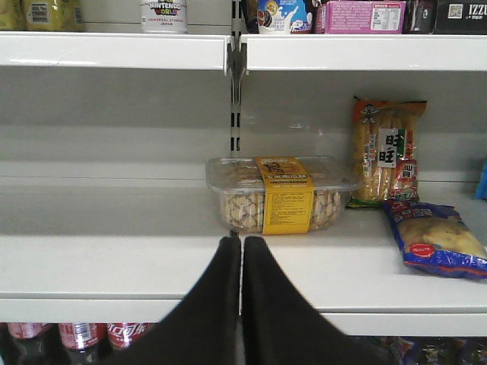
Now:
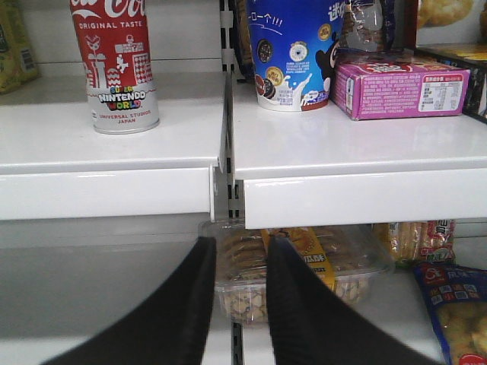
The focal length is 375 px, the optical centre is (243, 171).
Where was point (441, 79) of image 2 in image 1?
[386, 6]
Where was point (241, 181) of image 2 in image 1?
[244, 43]
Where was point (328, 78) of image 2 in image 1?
[310, 13]
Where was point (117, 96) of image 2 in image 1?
[162, 4]
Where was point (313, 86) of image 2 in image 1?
[299, 16]
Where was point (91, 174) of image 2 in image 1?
[146, 39]
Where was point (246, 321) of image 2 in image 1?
[242, 228]
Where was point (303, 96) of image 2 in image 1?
[291, 23]
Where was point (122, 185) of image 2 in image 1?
[166, 48]
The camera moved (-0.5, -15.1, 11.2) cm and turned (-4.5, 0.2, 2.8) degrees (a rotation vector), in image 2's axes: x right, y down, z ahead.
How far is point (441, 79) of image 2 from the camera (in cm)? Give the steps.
Match in image 1: (386, 6)
Lens distortion: small
Without the rotation = (386, 6) rotated by (4.5, -0.2, -2.8) degrees = (381, -37)
Parallax in y = -37 - 79 = -116 px
Pixels from centre = -37 - 171 = -208 px
Depth = (focal length * move down - pixels from centre * move ahead) / parallax = (375 * (-15.1) - (-208) * 11.2) / (-116) = (-5662.5 - (-2329.6)) / (-116) = -3332.9 / (-116) = 28.7 cm
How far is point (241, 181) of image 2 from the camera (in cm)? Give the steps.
Match in image 1: (244, 43)
Lens distortion: small
Without the rotation = (244, 43) rotated by (4.5, -0.2, -2.8) degrees = (236, 9)
Parallax in y = 9 - 181 = -172 px
Pixels from centre = 9 - 171 = -162 px
Depth = (focal length * move down - pixels from centre * move ahead) / parallax = (375 * (-15.1) - (-162) * 11.2) / (-172) = (-5662.5 - (-1814.4)) / (-172) = -3848.1 / (-172) = 22.4 cm
